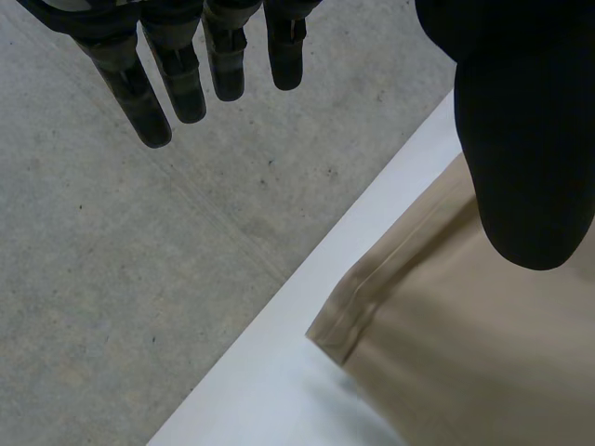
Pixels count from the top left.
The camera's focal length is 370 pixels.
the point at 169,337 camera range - 22 in.
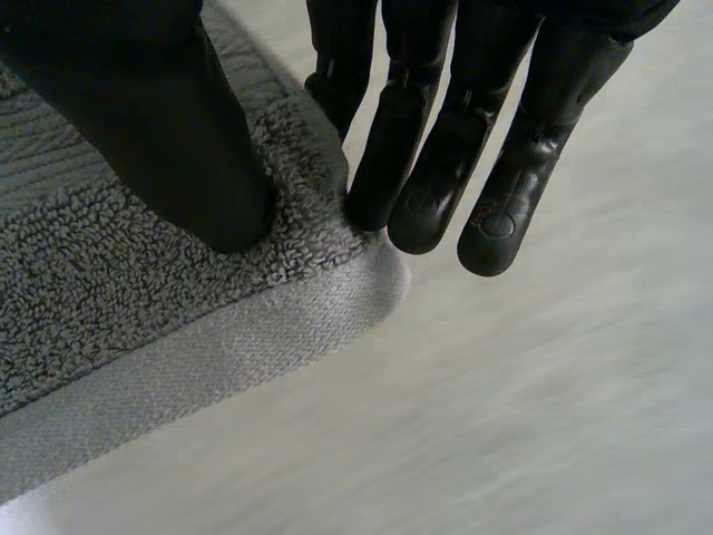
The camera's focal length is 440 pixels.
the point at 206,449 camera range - 21 in.
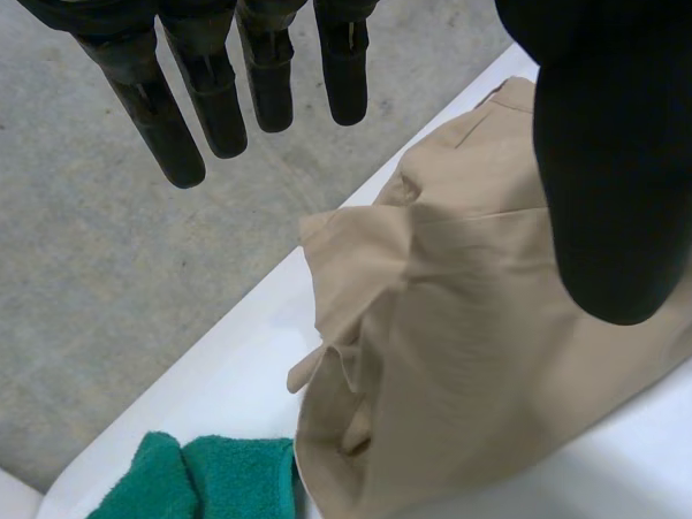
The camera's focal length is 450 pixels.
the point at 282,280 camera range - 26 in.
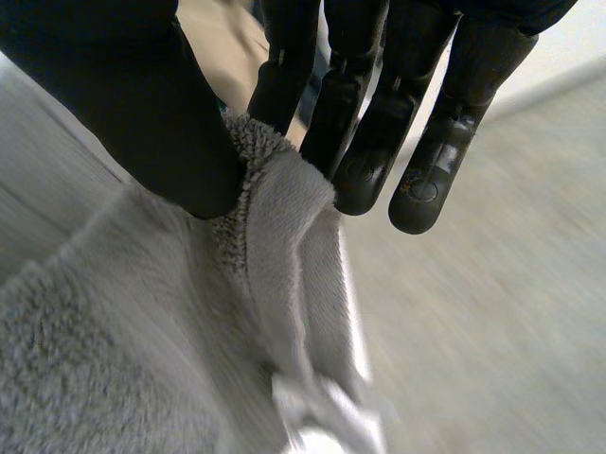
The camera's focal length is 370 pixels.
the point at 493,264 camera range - 26 in.
